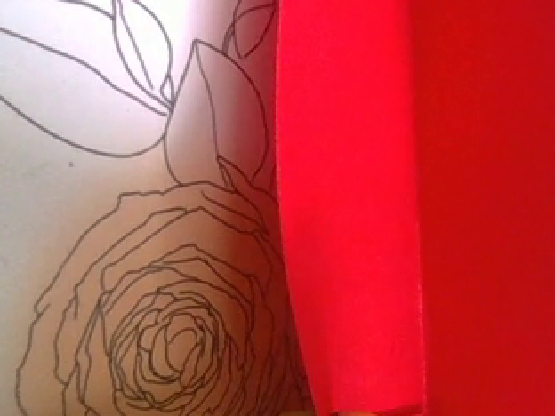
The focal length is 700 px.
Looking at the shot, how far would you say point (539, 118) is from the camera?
88mm

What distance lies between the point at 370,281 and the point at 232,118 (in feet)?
0.102

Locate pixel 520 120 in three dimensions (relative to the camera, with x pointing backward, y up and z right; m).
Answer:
(-0.089, 0.012, 0.032)

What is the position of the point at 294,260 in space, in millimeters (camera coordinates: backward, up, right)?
(-90, -7, 2)

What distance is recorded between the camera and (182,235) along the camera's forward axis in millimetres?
81

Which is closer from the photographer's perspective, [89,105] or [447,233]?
[89,105]

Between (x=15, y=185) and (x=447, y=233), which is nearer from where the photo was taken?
(x=15, y=185)

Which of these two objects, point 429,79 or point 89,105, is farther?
point 429,79

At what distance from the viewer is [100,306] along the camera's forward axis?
0.074 meters

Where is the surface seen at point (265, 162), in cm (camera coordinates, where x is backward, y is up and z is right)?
(-8.8, 0.6, -0.1)

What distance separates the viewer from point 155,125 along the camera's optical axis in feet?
0.251

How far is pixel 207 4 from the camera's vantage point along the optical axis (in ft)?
0.260

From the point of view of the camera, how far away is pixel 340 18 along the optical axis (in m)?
0.089

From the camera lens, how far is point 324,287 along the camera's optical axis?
0.302ft

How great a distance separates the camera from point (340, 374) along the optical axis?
0.095 meters

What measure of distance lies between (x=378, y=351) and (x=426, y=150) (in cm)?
3.0

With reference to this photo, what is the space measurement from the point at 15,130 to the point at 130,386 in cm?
3.1

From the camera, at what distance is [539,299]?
92 millimetres

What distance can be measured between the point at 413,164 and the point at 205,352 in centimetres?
4.0

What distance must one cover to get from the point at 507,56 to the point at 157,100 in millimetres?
45
